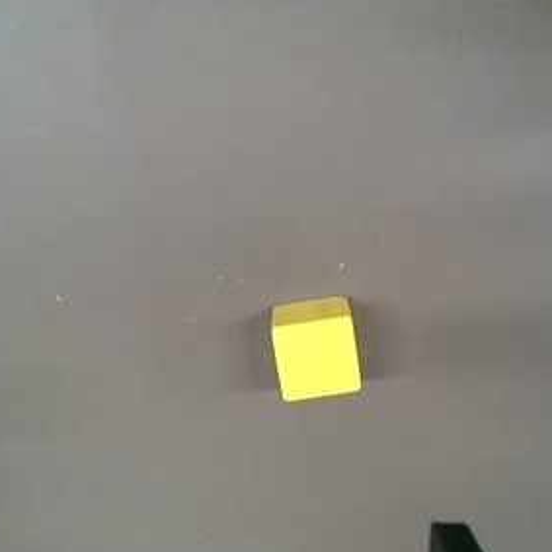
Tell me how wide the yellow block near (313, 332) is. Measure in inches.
1.9 inches

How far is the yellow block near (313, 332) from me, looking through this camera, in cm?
45.5 centimetres

